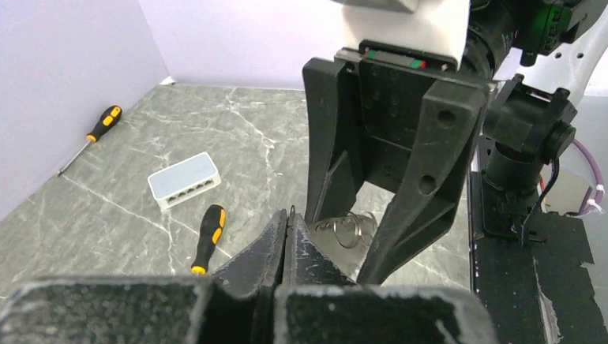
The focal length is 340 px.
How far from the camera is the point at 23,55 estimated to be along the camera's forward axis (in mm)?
560

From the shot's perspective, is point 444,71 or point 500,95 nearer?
point 444,71

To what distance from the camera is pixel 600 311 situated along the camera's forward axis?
33.6 cm

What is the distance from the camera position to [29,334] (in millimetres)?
31

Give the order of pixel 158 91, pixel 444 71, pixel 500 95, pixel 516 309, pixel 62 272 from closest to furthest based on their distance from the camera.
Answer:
1. pixel 444 71
2. pixel 516 309
3. pixel 500 95
4. pixel 62 272
5. pixel 158 91

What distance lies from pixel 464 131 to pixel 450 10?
4.7 centimetres

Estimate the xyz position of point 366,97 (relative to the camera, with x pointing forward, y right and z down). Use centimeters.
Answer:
(17.5, 3.2, -3.8)

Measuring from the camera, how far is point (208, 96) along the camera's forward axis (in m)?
0.772

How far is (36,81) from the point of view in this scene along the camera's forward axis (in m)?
0.583

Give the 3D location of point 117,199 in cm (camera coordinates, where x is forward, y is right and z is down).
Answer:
(55.5, -30.6, 4.5)

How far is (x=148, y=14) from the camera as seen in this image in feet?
2.588

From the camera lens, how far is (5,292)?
0.446 meters

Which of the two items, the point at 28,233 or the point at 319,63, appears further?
the point at 28,233

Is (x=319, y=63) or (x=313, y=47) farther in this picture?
(x=313, y=47)

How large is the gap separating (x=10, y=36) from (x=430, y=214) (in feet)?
2.253

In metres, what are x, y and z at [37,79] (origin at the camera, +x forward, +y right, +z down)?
(0.585, -0.460, -0.160)

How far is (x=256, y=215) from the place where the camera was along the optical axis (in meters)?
0.492

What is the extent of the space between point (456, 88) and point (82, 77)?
737mm

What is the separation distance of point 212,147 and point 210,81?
0.314 m

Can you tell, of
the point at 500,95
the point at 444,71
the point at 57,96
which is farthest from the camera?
the point at 57,96

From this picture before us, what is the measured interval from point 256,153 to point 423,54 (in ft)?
1.535

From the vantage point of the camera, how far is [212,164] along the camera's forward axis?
555 millimetres

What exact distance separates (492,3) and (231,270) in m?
0.210
